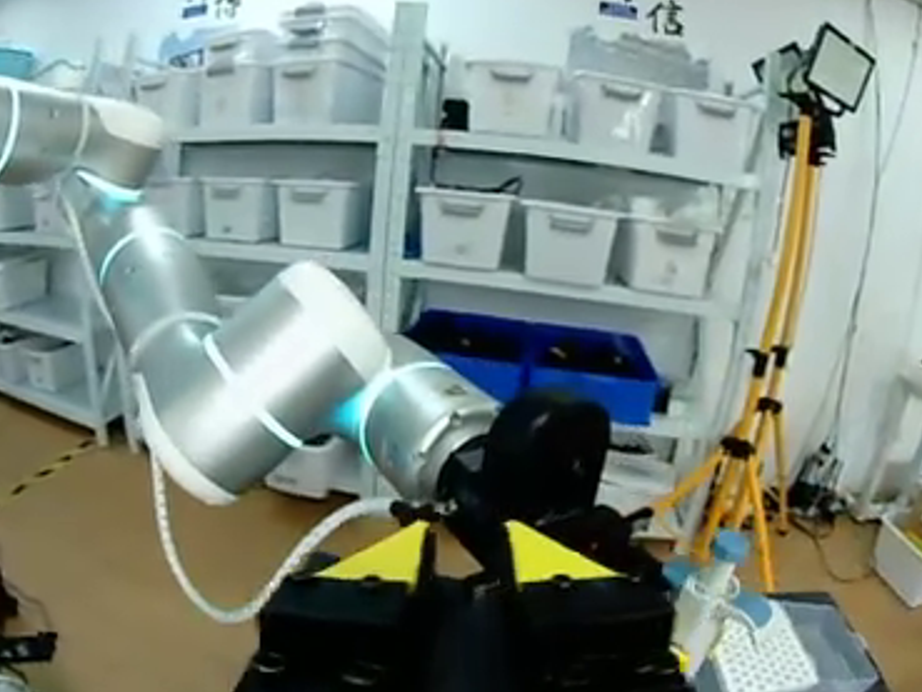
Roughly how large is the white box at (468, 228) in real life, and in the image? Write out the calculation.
Real size ≈ 25.4 cm
Endpoints: (422, 224), (507, 232)
Apparent size = sqrt((507 - 422)^2 + (232 - 224)^2) = 85 px
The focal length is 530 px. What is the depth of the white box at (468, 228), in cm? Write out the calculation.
Depth = focal length * real size / apparent size = 530 * 25.4 / 85 = 158.4 cm
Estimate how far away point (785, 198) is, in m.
1.55
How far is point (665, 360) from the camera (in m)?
2.14
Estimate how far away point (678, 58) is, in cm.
182.5
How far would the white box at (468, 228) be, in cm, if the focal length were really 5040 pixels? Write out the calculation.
Depth = focal length * real size / apparent size = 5040 * 25.4 / 85 = 1506.1 cm
